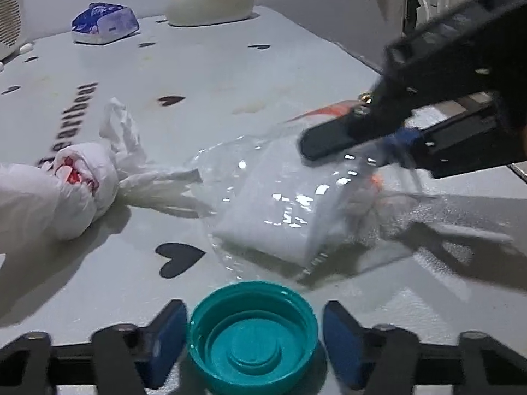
Where in the image can you see a teal bottle cap? (Use NOT_FOUND if it's out of view.) -> (254, 349)
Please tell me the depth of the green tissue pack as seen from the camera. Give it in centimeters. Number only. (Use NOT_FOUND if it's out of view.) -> NOT_FOUND
Is a tied white plastic bag in the frame? Answer yes or no. -> yes
What depth would a depth sensor at the camera report for the blue tissue pack? Give it in centimeters. Number only. (Use NOT_FOUND if it's out of view.) -> 63.6
